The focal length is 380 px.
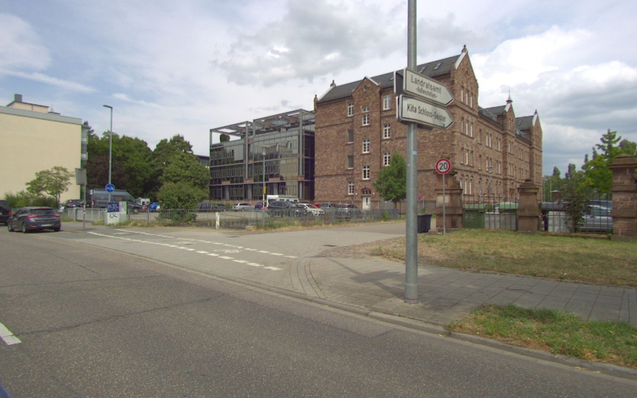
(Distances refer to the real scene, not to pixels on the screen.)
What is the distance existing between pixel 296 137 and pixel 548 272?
58.0m

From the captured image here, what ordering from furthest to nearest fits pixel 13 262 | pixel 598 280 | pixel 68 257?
pixel 68 257 → pixel 13 262 → pixel 598 280

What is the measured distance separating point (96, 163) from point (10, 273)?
63799 millimetres

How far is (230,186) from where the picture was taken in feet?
247

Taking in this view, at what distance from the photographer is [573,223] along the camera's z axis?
15154 mm

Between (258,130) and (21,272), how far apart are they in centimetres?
7136

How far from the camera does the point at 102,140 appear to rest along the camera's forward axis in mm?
70902

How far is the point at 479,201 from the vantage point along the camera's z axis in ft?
55.4

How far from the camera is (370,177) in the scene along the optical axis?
5475cm

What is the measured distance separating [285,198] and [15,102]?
47.7 meters

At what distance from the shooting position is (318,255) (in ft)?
37.7

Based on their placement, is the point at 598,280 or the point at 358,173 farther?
the point at 358,173

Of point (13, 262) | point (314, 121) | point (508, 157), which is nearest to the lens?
point (13, 262)

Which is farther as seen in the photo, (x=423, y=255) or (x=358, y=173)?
(x=358, y=173)

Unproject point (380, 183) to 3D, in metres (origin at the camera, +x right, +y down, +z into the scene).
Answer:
(7.21, -1.82, 45.49)

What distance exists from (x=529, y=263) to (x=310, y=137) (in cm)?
5730

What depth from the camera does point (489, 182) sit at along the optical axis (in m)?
61.5

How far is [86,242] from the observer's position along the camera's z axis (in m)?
15.0

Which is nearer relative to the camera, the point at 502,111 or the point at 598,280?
the point at 598,280

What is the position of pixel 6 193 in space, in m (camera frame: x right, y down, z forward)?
(-47.08, -0.73, 54.74)

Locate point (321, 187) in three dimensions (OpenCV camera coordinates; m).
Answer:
(0.45, -1.76, 60.84)

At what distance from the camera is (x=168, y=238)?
17267 millimetres

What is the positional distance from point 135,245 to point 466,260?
1115 centimetres
